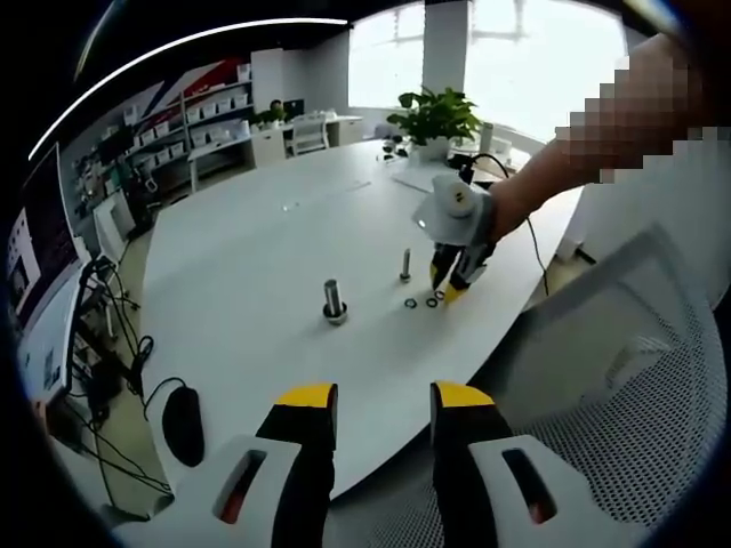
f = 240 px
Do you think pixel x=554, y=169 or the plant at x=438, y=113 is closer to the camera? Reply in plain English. Looking at pixel x=554, y=169 and the plant at x=438, y=113, the camera sits closer to pixel x=554, y=169.
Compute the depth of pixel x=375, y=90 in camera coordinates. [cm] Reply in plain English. Relative to the camera, pixel x=375, y=90 sits at a depth of 321.6 centimeters.
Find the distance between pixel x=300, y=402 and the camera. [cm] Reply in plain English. The estimated depth of pixel x=300, y=402 from the camera is 8.3 centimeters.
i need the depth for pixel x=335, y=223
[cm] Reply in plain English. Pixel x=335, y=223 sits 54.5 centimeters from the camera.
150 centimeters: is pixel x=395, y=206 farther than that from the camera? nope
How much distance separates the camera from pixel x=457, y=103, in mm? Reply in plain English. Seen from the camera, pixel x=457, y=103 lies at a depth of 806 millimeters.
